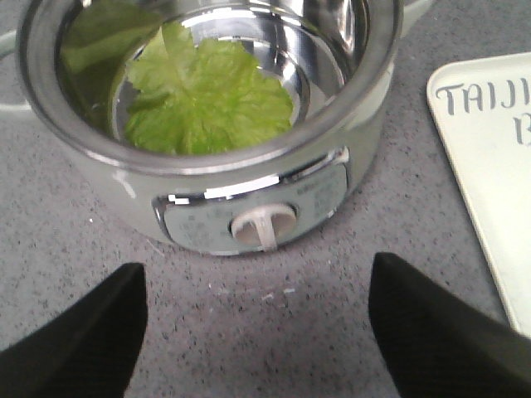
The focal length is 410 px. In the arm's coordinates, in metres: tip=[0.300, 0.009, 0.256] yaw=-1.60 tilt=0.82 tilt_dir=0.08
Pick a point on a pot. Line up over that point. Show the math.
Pot: at (250, 199)
Where the gripper would land: (280, 338)
Error right in the image ~ -0.010 m
Error up in the image ~ 0.061 m
Image right, in the arm's axes = (cos(yaw), sin(yaw)) = (cos(-1.60), sin(-1.60)) = (-0.029, -1.000)
Image up, in the arm's axes = (-sin(yaw), cos(yaw)) = (1.000, -0.029)
Move = error right * image right + error up * image up = -0.010 * (-0.029, -1.000) + 0.061 * (1.000, -0.029) = (0.061, 0.008) m
Target = tip + move = (0.300, 0.009) + (0.061, 0.008) = (0.361, 0.017) m
Length of the move = sqrt(0.061**2 + 0.008**2) = 0.062 m
Lined up before the move (within 0.02 m)? 0.062 >= 0.02, so no
